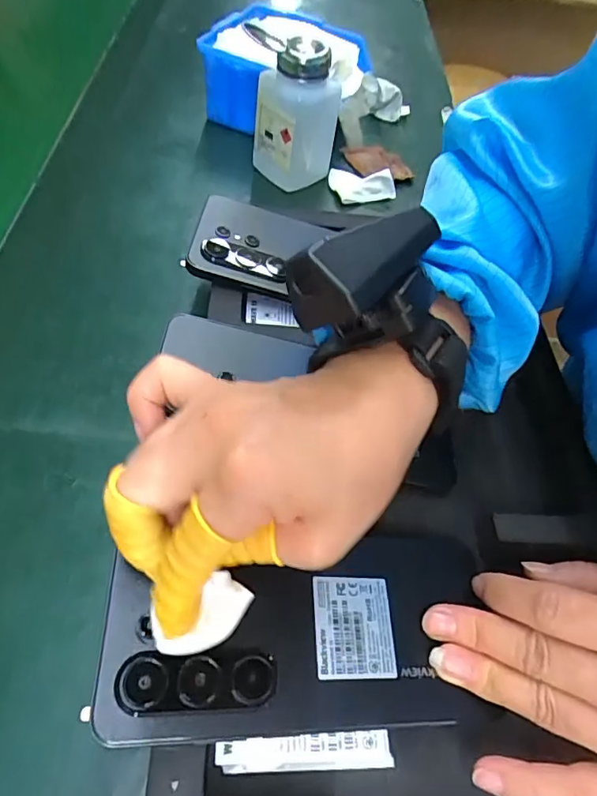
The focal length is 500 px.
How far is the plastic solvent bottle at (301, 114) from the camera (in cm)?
40.3
